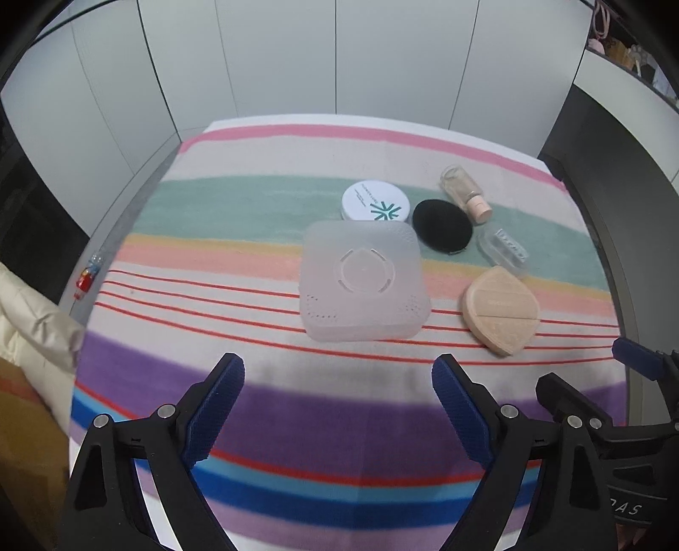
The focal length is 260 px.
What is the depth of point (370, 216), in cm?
19.4
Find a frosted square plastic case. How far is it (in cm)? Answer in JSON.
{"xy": [361, 282], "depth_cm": 15.8}
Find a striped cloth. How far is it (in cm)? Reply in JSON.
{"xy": [338, 448], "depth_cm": 13.4}
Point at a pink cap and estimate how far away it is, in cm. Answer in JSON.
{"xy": [479, 209], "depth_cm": 19.9}
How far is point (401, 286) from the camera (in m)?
0.157
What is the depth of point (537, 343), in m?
0.161
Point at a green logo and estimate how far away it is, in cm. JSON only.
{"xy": [385, 213], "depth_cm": 19.6}
